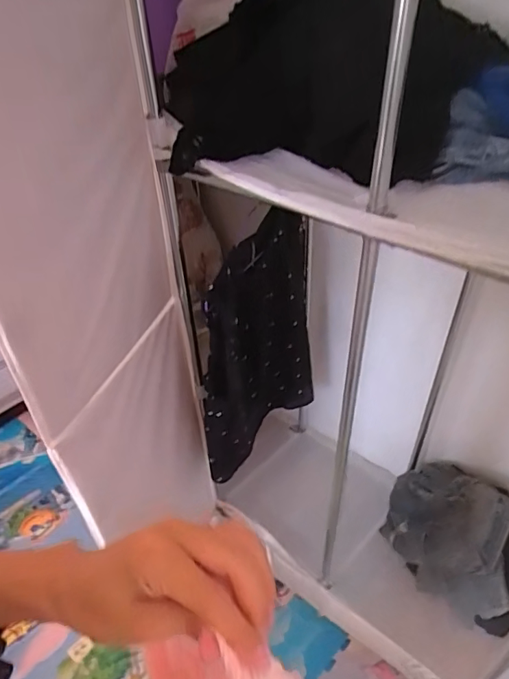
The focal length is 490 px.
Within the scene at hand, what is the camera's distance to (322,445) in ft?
5.158

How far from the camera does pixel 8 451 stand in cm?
182.2

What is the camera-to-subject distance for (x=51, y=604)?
10.63 inches

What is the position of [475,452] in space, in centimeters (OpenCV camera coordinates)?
(55.7, 28.8, 122.3)

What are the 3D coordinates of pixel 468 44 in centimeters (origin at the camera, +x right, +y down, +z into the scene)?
(29.0, -39.4, 73.1)

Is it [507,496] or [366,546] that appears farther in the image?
[366,546]

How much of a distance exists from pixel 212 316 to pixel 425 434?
72.6cm

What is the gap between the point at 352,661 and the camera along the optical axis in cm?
118.3

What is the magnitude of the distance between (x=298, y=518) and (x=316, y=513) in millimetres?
59

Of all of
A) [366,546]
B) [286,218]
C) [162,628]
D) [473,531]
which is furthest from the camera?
[366,546]

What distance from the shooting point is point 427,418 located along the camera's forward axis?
1279 mm

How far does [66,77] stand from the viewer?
2.196 feet

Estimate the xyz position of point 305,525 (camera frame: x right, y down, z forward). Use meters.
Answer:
(0.158, 0.574, 1.462)

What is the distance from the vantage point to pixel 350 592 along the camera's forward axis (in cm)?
125.7

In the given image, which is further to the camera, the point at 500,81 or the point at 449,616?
the point at 449,616

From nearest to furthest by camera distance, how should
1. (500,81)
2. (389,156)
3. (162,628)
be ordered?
1. (162,628)
2. (389,156)
3. (500,81)

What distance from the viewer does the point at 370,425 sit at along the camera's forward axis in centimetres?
153.4

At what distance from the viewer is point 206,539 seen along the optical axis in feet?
0.887

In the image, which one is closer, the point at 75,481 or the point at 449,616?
the point at 75,481

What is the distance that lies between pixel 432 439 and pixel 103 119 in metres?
1.045

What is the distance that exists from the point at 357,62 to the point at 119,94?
0.383 metres

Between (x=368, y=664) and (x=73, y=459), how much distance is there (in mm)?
956

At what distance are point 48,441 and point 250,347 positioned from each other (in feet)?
1.639
